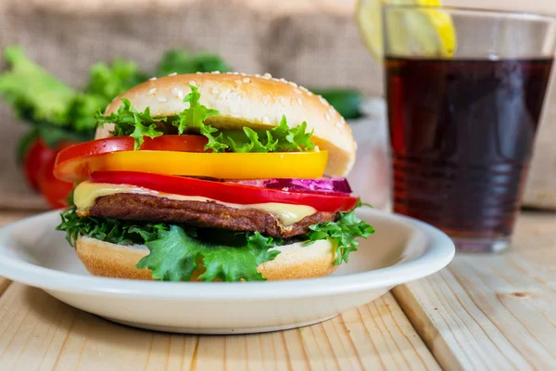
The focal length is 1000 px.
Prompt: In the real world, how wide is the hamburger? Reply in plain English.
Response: Something like 11.3 cm.

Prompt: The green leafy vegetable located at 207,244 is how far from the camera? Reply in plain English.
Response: I'd estimate 38.4 cm.

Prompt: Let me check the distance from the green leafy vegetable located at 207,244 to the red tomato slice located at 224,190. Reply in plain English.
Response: Looks like 2.2 cm.

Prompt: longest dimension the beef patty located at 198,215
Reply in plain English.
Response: I'd guess 9.9 cm.

